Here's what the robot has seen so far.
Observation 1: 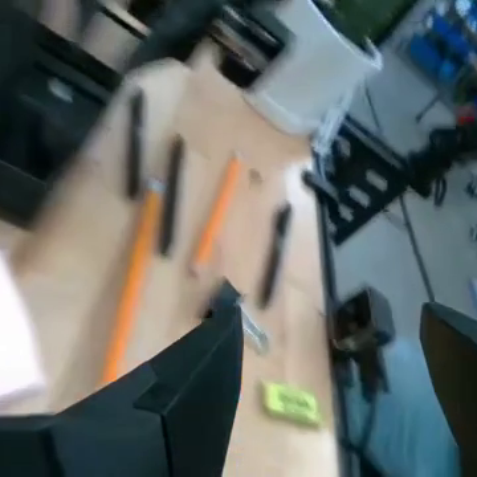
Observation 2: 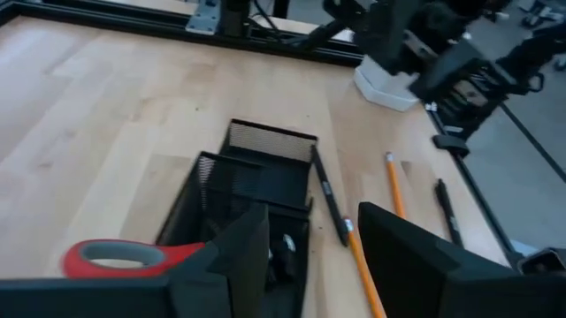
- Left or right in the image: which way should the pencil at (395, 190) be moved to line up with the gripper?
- left
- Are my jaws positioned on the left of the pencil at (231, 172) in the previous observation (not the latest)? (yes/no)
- no
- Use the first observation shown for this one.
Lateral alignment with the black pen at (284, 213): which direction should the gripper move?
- left
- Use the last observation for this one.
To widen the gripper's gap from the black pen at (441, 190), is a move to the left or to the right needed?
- left
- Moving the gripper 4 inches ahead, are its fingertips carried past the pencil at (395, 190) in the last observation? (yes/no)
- no
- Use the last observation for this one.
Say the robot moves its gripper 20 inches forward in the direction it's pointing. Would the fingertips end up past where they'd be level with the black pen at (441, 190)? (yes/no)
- yes
